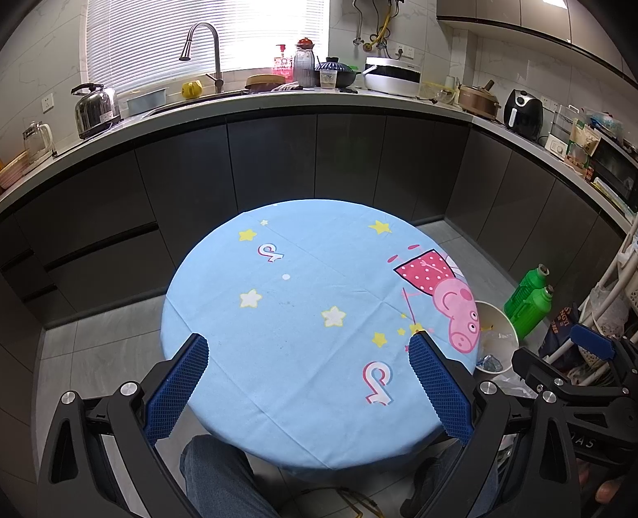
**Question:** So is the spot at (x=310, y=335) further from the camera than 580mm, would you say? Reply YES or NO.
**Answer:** NO

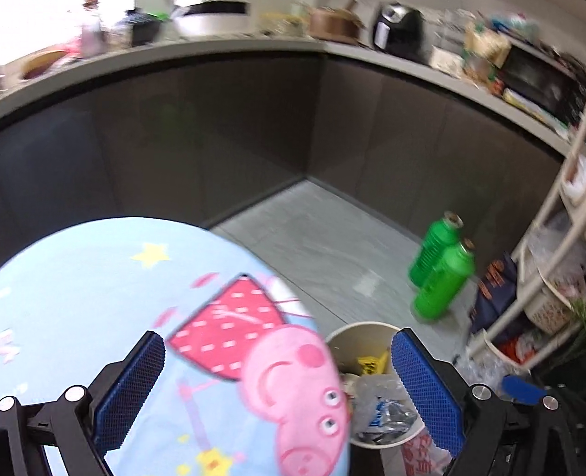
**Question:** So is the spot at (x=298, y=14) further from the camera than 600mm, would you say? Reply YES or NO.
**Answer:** YES

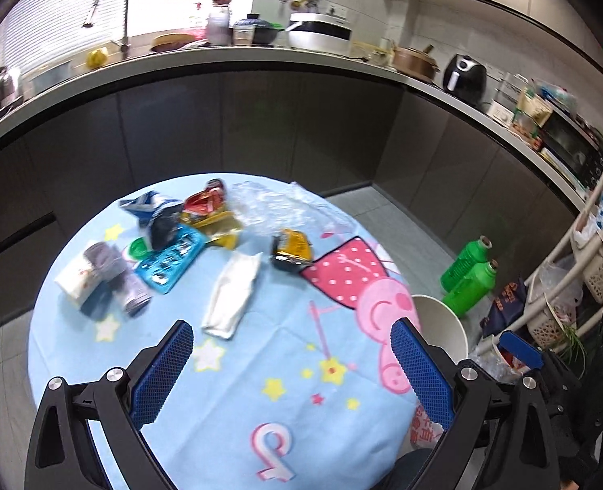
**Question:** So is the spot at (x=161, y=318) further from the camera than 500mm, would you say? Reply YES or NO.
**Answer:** NO

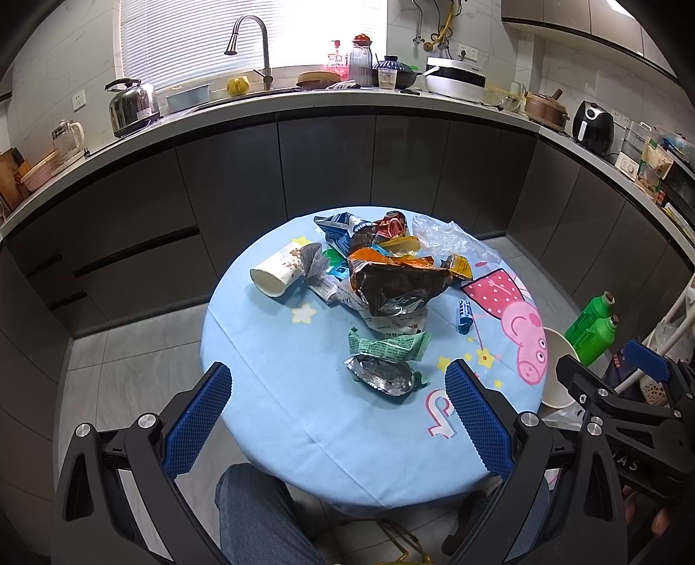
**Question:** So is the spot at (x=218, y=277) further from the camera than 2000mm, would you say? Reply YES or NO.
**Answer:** NO

